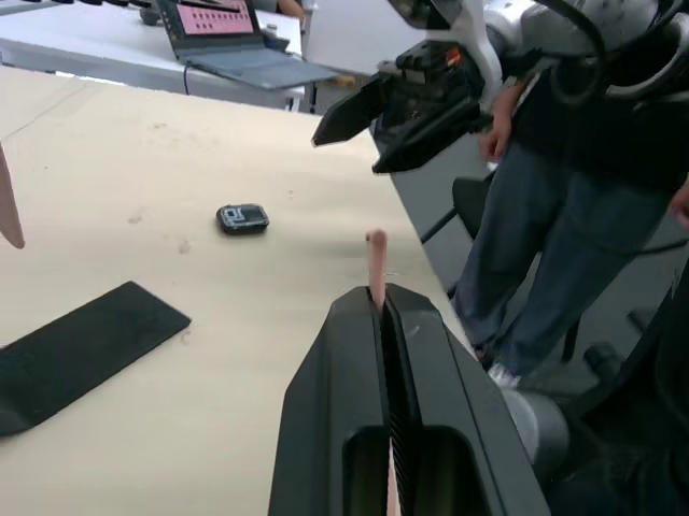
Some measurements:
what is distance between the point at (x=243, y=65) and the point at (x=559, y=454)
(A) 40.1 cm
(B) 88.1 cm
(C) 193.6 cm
(B) 88.1 cm
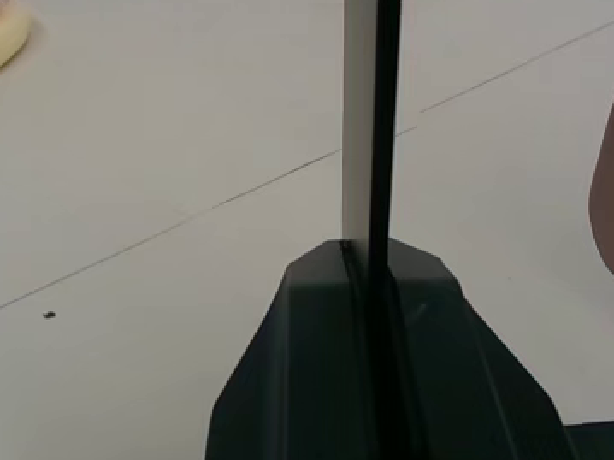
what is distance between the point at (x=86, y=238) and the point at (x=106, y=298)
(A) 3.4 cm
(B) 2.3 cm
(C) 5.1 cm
(A) 3.4 cm
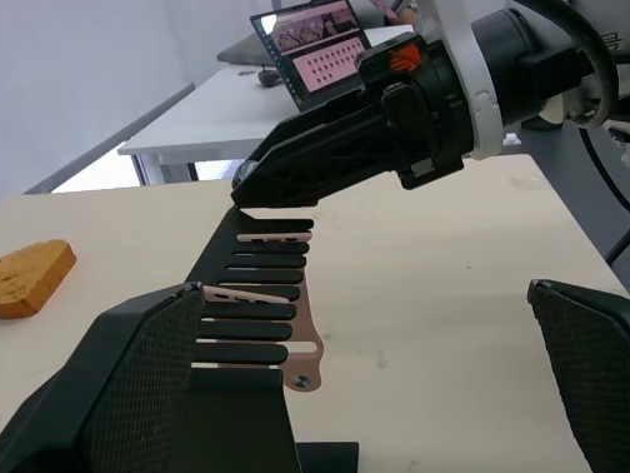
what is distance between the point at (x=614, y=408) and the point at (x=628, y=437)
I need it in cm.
0.5 cm
